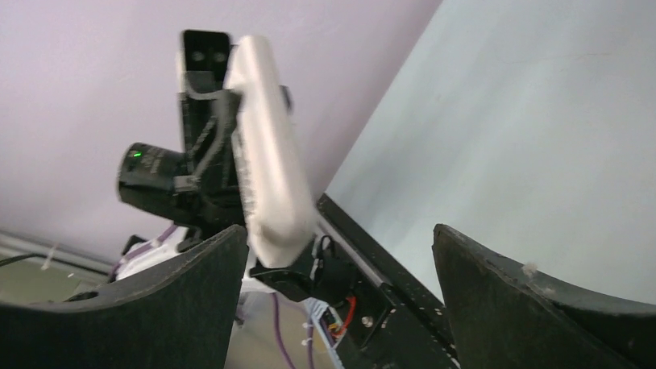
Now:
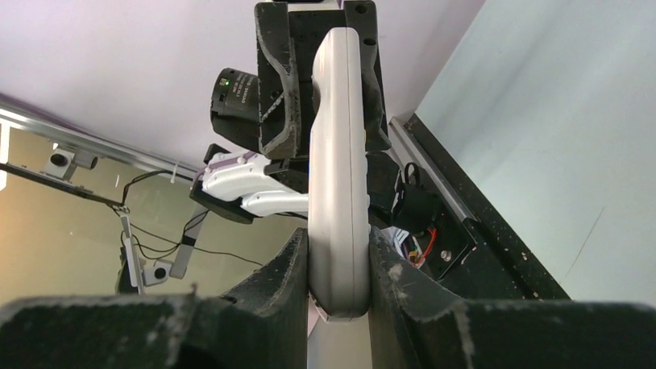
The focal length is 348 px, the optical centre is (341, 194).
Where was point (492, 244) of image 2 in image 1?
[409, 304]
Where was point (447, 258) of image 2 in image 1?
[369, 323]
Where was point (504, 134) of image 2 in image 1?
[407, 205]
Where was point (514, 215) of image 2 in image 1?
[425, 274]
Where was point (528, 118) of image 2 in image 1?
[425, 191]
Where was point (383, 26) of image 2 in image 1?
[294, 115]
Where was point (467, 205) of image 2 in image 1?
[381, 272]
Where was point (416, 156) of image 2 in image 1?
[329, 232]
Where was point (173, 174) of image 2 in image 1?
[48, 258]
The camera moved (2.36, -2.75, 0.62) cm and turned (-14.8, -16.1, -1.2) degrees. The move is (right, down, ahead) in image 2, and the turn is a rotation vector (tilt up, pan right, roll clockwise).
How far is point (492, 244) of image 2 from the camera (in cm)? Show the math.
In image 1: (409, 304)
Lens distortion: small
Corrected for the turn = (409, 304) rotated by (14.8, 16.1, 1.2) degrees = (512, 219)
Disparity in y = 219 − 244 = -25 px
Pixels from centre = 219 − 194 = 25 px
Depth = (focal length × move down − pixels from centre × move ahead) / disparity = (348 × (-2.75) − 25 × 0.62) / (-25) = (-957 − 15.5) / (-25) = -972.5 / (-25) = 38.9 cm
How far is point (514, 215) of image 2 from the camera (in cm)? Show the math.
In image 1: (425, 274)
Lens distortion: small
Corrected for the turn = (425, 274) rotated by (14.8, 16.1, 1.2) degrees = (535, 189)
Disparity in y = 189 − 215 = -26 px
Pixels from centre = 189 − 194 = -5 px
Depth = (focal length × move down − pixels from centre × move ahead) / disparity = (348 × (-2.75) − (-5) × 0.62) / (-26) = (-957 − (-3.1)) / (-26) = -953.9 / (-26) = 36.7 cm
